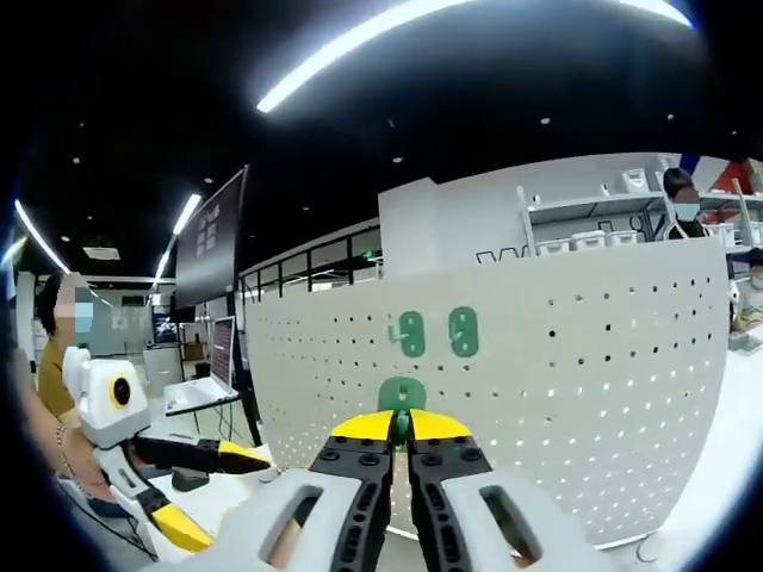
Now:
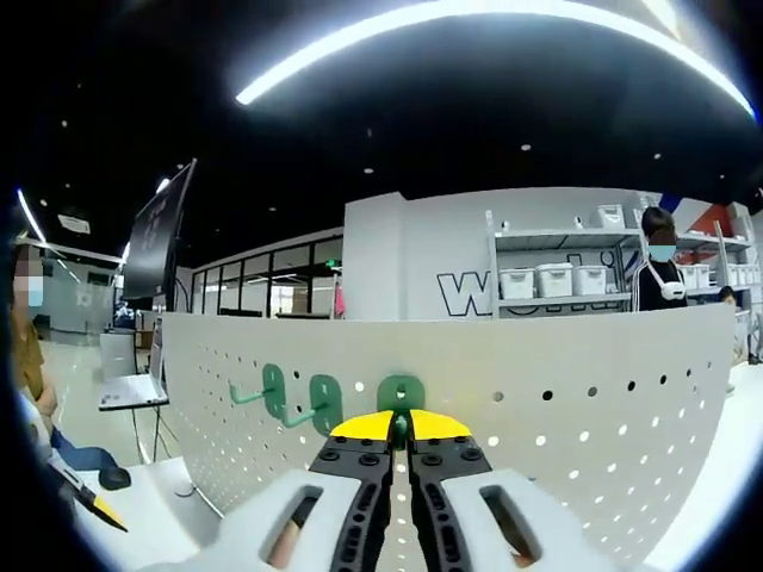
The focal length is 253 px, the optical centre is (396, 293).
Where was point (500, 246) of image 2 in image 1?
[534, 219]
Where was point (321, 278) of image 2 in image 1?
[361, 270]
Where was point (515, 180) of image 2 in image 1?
[539, 154]
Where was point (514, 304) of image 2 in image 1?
hidden
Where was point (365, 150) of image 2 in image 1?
[390, 141]
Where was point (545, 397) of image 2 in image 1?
[603, 295]
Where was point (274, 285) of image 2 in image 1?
[314, 283]
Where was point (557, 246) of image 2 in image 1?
[587, 214]
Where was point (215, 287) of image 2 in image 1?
[254, 292]
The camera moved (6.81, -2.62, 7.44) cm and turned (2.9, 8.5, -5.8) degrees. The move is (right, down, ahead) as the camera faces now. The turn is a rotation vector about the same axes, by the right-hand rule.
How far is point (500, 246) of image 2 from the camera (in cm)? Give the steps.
In image 1: (534, 219)
Lens distortion: too large to triangulate
Estimated depth ≈ 210.0 cm
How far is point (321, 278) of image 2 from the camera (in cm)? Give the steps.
In image 1: (361, 270)
Lens distortion: small
Without the rotation = (361, 270) rotated by (-2.9, -8.5, 5.8) degrees = (324, 277)
Parallax in x = 324 - 321 = 3 px, too small to triangulate
Estimated depth ≈ 380.1 cm
